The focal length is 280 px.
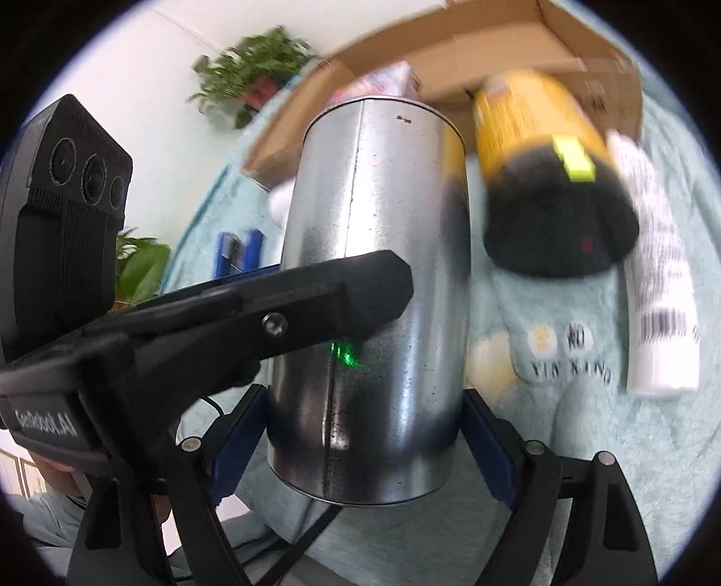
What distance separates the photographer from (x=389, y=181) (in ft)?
0.279

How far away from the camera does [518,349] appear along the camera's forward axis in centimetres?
12.9

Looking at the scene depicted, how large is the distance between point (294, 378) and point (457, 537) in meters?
0.126

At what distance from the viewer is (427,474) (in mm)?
85

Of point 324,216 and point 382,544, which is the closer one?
point 324,216

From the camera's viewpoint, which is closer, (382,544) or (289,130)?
(382,544)

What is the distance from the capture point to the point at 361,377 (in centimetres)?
8.2

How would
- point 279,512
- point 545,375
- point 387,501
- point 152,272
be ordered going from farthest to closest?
point 152,272 > point 279,512 > point 545,375 > point 387,501

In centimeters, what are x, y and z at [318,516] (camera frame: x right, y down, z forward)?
(-3.3, 14.7, 15.7)

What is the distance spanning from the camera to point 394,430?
0.081 meters

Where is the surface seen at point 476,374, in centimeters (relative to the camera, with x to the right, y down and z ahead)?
(6.1, 3.4, 14.1)

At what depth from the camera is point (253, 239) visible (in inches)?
12.71

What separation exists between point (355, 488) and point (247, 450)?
1.58 inches

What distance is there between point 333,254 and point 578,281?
0.431ft

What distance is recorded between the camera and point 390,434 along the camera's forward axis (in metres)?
0.081

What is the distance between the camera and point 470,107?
13.9cm

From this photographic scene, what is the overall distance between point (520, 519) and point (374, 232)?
0.089m
